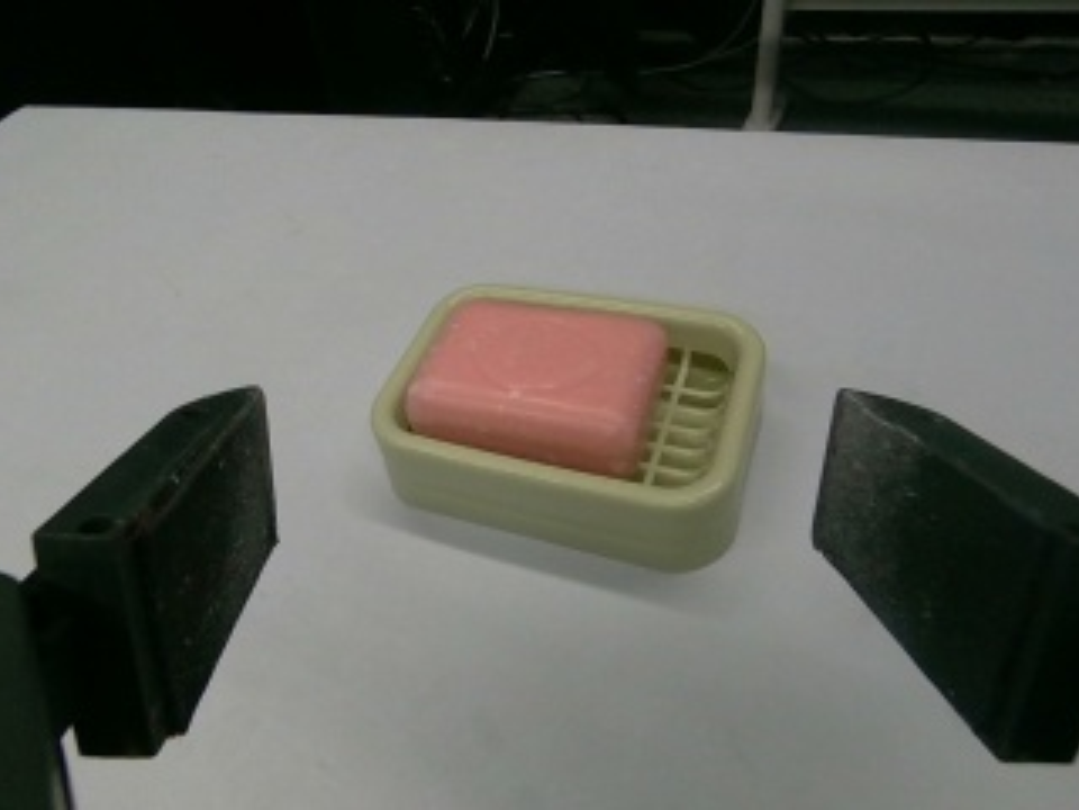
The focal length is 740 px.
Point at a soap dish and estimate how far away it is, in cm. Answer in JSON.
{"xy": [652, 518], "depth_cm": 21.0}
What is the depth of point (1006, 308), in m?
0.272
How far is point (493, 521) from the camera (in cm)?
24.5
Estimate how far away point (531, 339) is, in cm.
24.2
